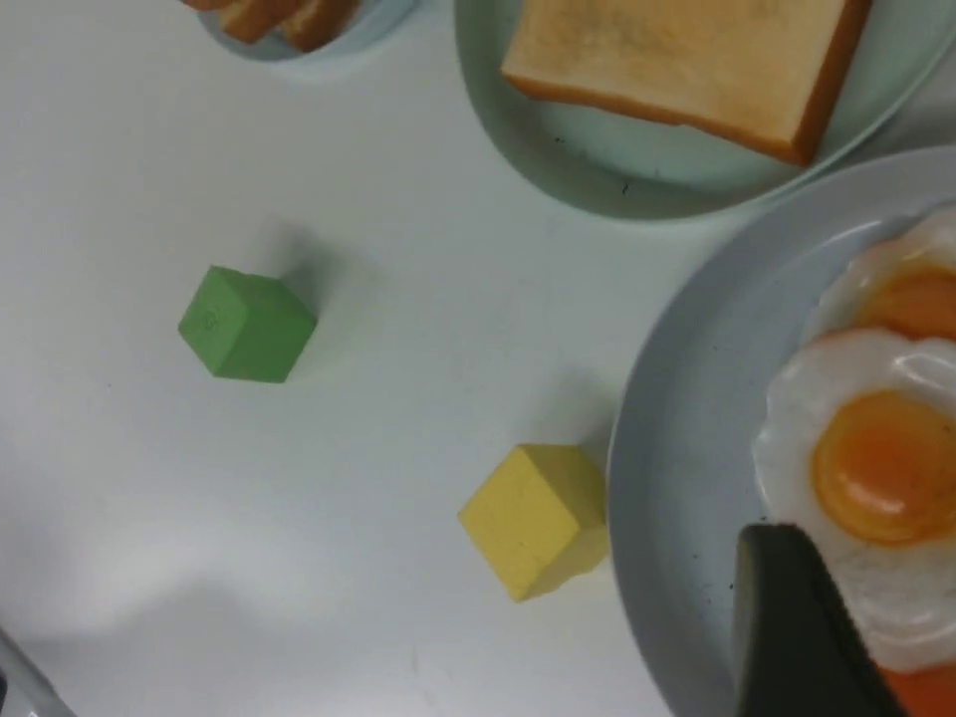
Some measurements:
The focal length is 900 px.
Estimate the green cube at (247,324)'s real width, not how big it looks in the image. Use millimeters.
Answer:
49 millimeters
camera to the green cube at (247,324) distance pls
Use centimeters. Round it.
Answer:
36 centimeters
